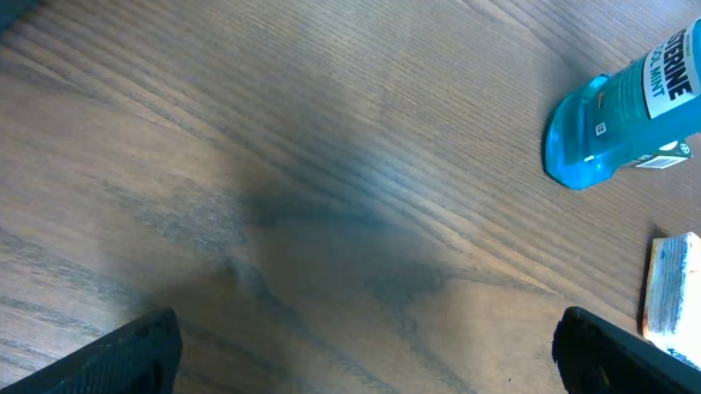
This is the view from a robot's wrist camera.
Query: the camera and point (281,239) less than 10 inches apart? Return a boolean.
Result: true
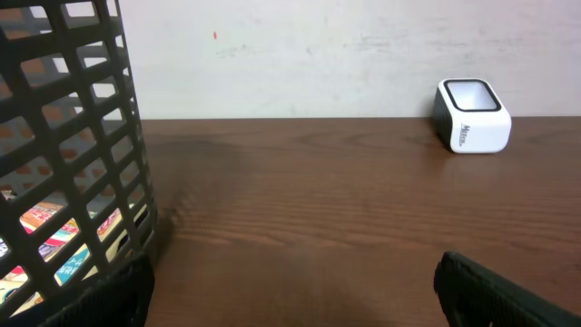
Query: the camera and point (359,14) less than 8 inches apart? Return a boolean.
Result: false
